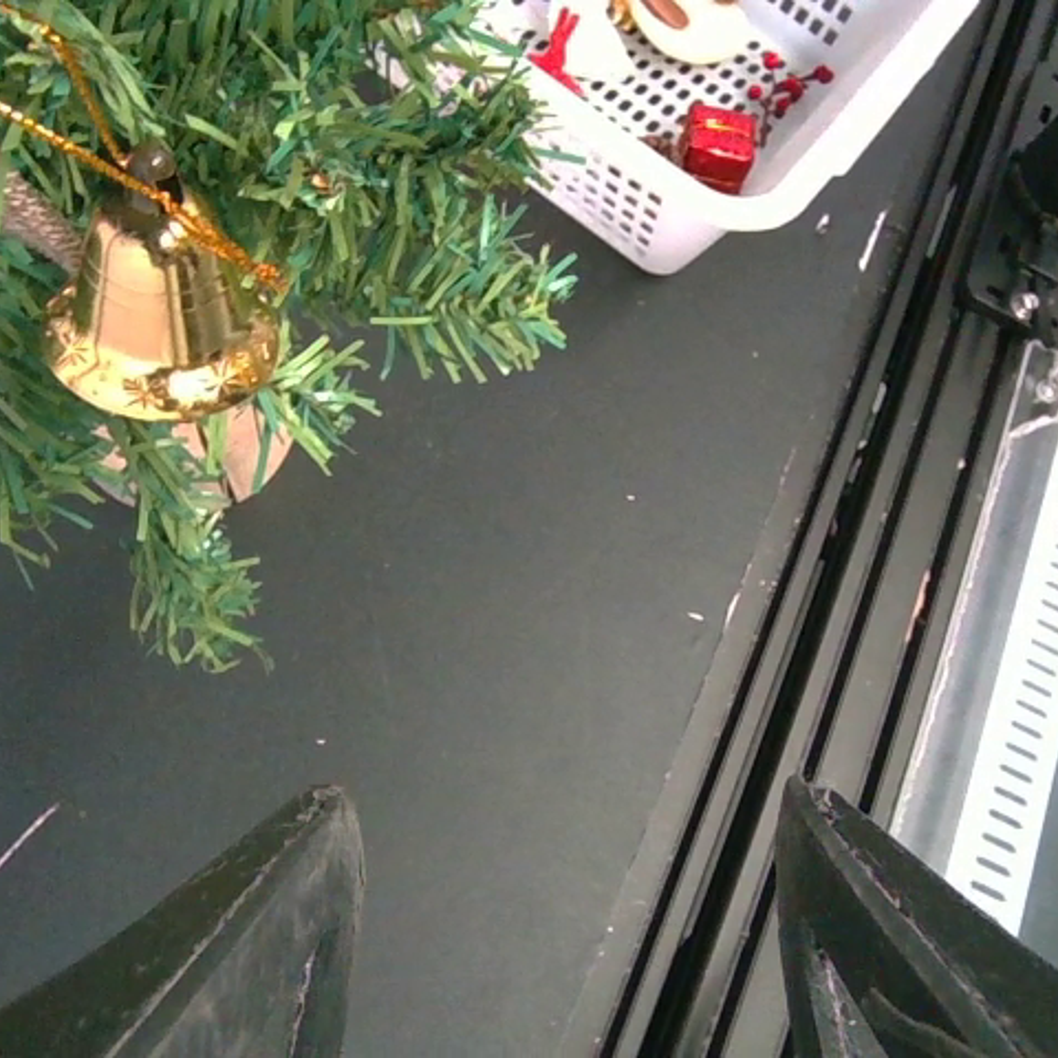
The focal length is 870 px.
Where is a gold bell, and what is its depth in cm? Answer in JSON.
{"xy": [157, 331], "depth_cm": 13.1}
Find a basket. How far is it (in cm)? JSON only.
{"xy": [878, 54], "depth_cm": 41.4}
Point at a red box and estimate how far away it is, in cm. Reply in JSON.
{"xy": [721, 137], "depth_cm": 42.7}
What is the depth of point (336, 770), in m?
0.35
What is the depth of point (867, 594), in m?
0.42
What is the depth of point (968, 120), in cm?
52.8
